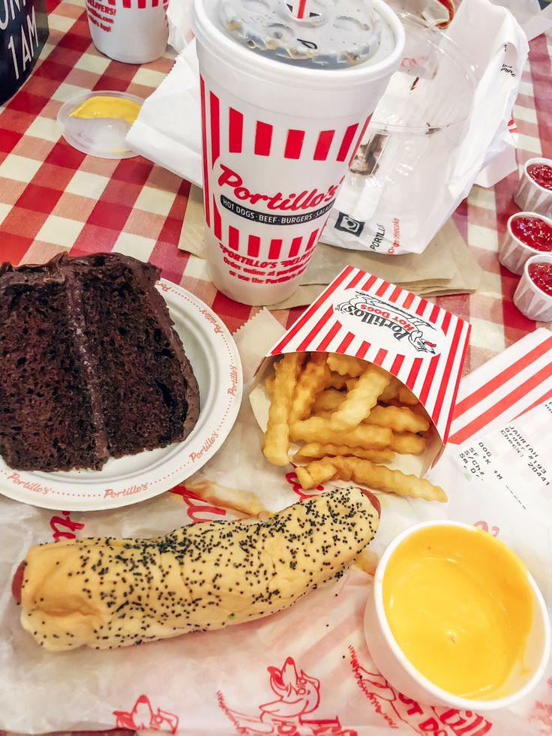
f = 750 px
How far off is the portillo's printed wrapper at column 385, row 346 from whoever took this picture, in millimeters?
364 mm
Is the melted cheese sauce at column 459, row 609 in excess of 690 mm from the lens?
no
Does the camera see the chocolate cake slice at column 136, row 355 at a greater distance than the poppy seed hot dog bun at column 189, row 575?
yes
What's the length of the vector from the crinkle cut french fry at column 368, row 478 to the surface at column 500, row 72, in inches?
9.4 in
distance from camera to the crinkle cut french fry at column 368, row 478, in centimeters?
35.7 cm
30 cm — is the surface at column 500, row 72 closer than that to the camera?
no
